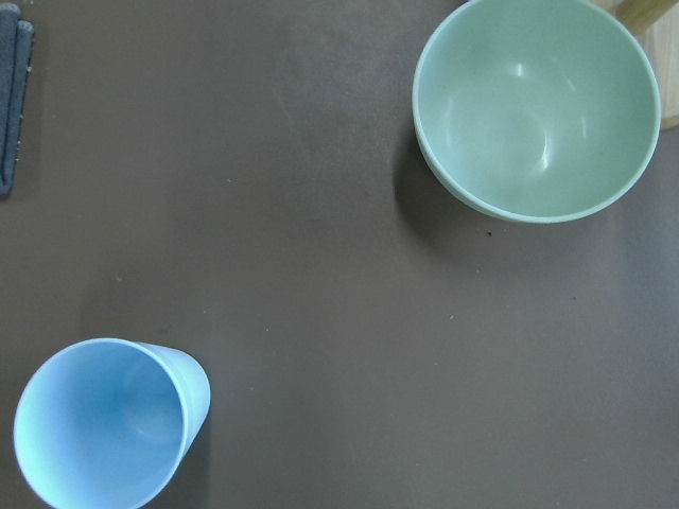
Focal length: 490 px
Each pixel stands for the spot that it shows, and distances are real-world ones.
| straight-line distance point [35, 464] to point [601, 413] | 30.7 centimeters. |
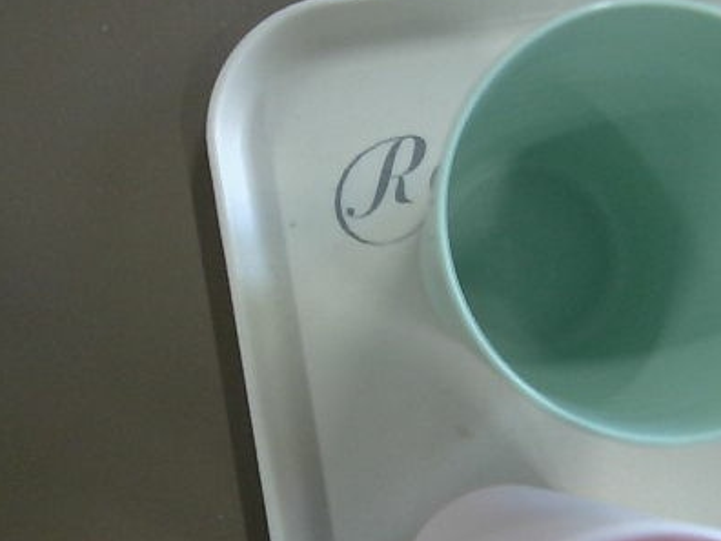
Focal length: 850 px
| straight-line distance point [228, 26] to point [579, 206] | 10.4 centimeters. |
